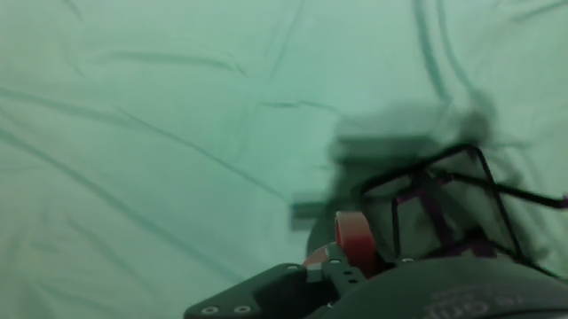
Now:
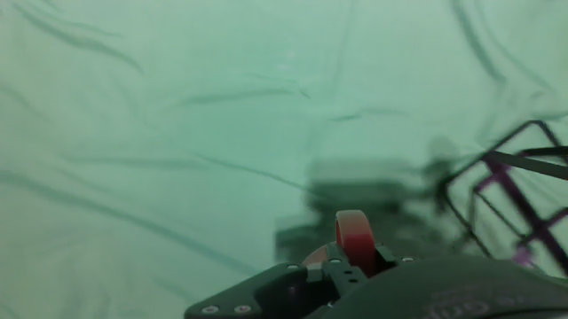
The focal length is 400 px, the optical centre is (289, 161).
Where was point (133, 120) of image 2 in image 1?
[64, 64]
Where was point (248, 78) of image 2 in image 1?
[187, 44]
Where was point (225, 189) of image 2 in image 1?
[148, 152]
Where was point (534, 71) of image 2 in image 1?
[480, 95]
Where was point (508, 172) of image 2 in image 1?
[430, 191]
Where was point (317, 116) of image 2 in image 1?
[251, 97]
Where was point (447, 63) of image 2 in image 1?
[393, 69]
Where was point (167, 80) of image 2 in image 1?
[103, 29]
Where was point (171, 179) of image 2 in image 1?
[95, 132]
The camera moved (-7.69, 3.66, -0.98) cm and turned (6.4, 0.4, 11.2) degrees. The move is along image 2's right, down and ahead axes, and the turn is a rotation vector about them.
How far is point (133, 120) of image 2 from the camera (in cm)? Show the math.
Same point in image 1: (64, 64)
Lens distortion: small
Without the rotation = (64, 64) rotated by (-6.4, -0.4, -11.2) degrees = (53, 155)
Shift in x = 53 - 133 = -80 px
Pixels from centre = 53 - 289 = -236 px
Depth = (focal length * move right - pixels from centre * move ahead) / shift = (400 * (-7.69) - (-236) * (-0.98)) / (-80) = (-3076 - 231.28) / (-80) = -3307.28 / (-80) = 41.3 cm
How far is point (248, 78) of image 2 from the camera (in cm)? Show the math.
Same point in image 1: (187, 44)
Lens distortion: small
Without the rotation = (187, 44) rotated by (-6.4, -0.4, -11.2) degrees = (170, 112)
Shift in x = 170 - 248 = -78 px
Pixels from centre = 170 - 289 = -119 px
Depth = (focal length * move right - pixels from centre * move ahead) / shift = (400 * (-7.69) - (-119) * (-0.98)) / (-78) = (-3076 - 116.62) / (-78) = -3192.62 / (-78) = 40.9 cm
